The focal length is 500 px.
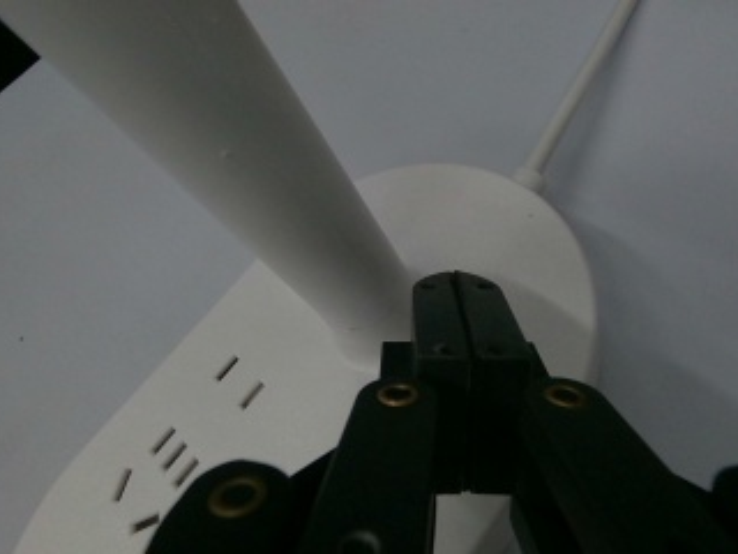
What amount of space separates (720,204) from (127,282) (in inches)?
8.77

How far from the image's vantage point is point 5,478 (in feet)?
0.636

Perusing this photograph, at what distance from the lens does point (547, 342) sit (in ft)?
0.350

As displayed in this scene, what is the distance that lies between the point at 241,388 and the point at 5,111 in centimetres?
36.0

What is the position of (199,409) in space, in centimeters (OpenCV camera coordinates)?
(-4.4, 3.5, 13.4)

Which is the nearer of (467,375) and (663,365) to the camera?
(467,375)

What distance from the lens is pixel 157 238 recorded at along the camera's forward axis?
0.230m

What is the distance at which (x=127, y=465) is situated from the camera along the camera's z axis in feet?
0.443

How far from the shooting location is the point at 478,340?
7.3 cm

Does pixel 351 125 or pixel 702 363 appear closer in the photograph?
pixel 702 363

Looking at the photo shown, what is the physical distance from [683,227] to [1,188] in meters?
0.361

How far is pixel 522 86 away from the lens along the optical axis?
188 mm

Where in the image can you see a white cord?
(575, 98)

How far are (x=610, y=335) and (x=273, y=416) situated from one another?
0.091 meters

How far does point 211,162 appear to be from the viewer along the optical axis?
6.8cm

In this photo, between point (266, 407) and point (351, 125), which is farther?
point (351, 125)

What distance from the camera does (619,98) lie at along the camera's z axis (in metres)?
0.168

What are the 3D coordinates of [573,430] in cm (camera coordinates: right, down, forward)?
(2.5, 1.9, 5.9)
